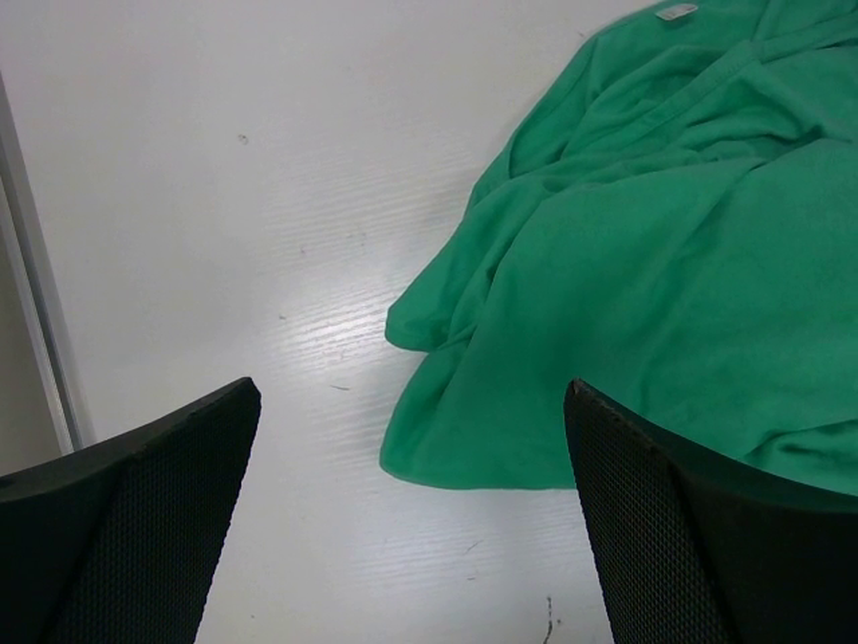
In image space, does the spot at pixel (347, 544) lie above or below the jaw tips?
Below.
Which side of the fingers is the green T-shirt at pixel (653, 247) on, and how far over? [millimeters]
Right 108 mm.
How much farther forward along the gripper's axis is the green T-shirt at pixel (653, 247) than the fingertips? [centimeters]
10.0 cm.
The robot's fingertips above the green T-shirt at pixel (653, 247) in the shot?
No.
